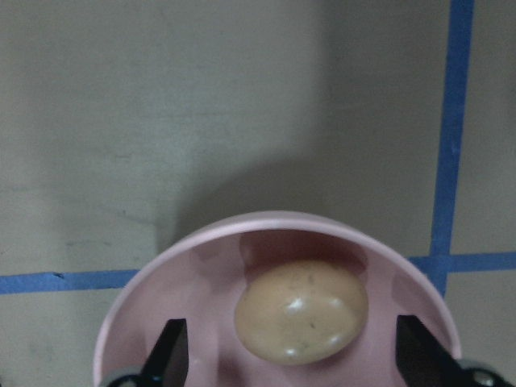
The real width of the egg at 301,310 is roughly 6cm.
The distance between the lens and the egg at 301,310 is 16cm.
